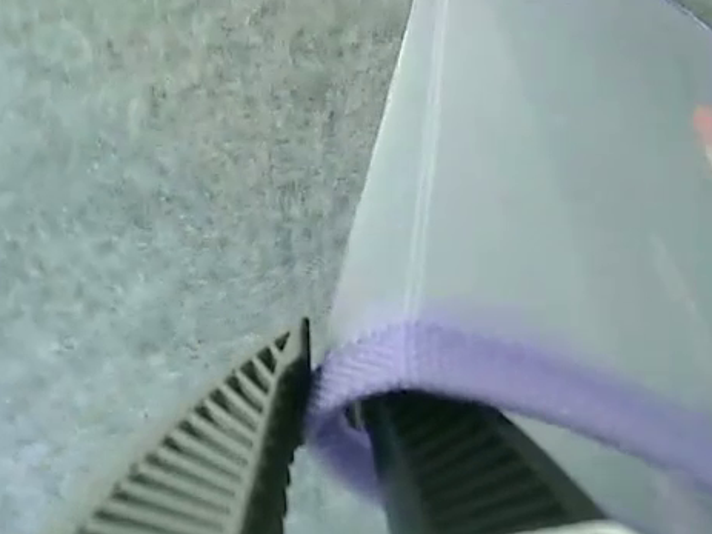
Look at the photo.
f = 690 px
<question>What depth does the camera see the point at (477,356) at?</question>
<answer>9.5 centimetres</answer>
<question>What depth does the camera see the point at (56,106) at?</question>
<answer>30.7 centimetres</answer>
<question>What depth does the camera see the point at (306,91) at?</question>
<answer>28.6 centimetres</answer>
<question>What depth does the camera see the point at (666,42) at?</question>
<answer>21.9 centimetres</answer>
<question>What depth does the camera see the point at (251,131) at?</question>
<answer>29.0 centimetres</answer>
